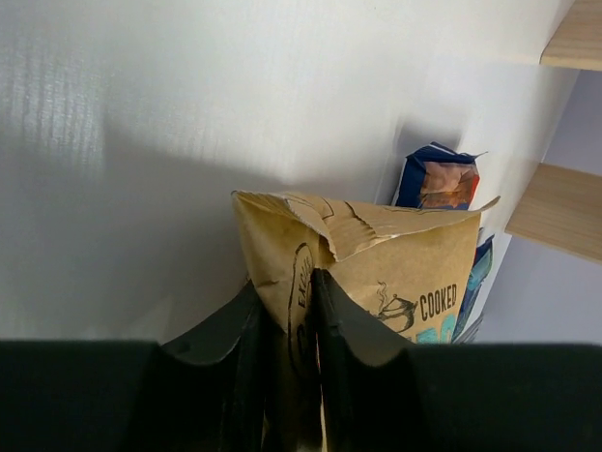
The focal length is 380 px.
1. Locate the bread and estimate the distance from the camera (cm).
No bread in this image
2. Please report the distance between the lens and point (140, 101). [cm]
10.7
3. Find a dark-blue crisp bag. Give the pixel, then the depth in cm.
(438, 180), 25.7 centimetres
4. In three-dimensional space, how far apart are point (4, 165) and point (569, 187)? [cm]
93.6
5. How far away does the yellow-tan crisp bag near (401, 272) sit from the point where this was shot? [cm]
16.5
